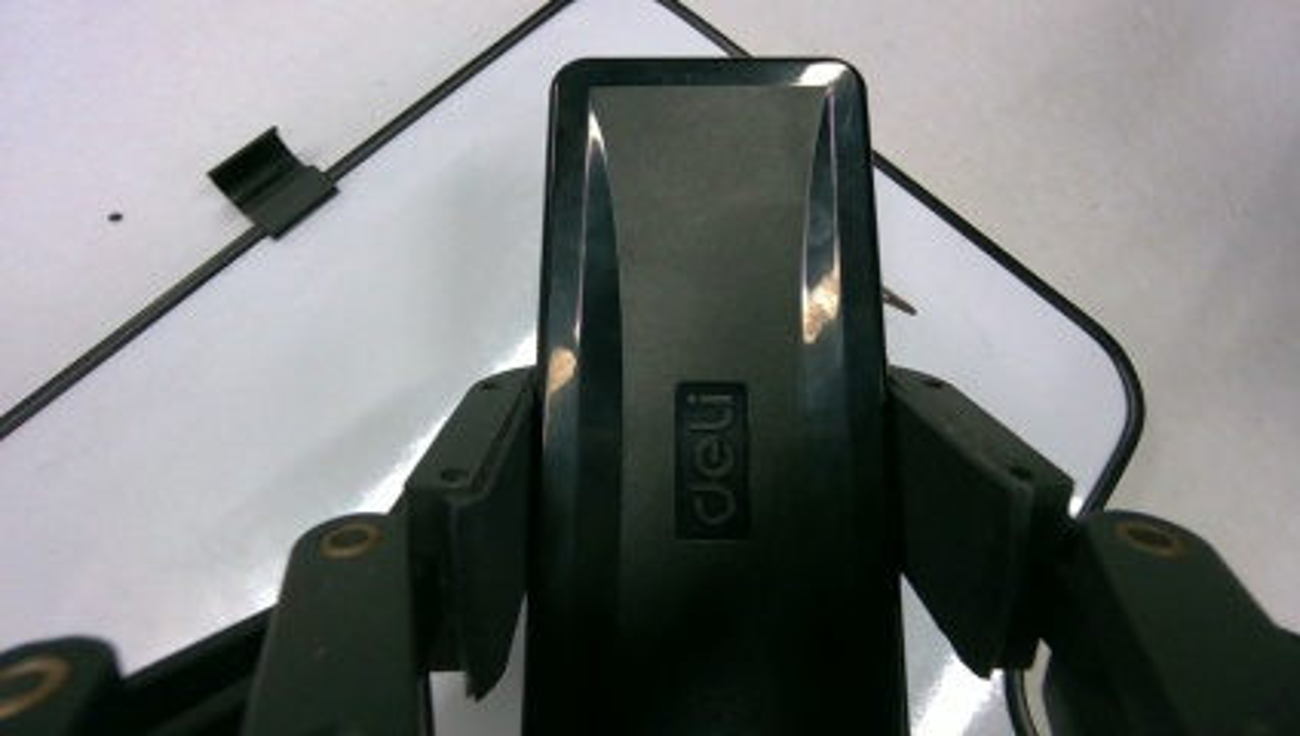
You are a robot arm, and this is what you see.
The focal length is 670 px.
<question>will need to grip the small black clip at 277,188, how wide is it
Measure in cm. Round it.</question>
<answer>2 cm</answer>
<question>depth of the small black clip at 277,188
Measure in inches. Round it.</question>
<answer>5 in</answer>
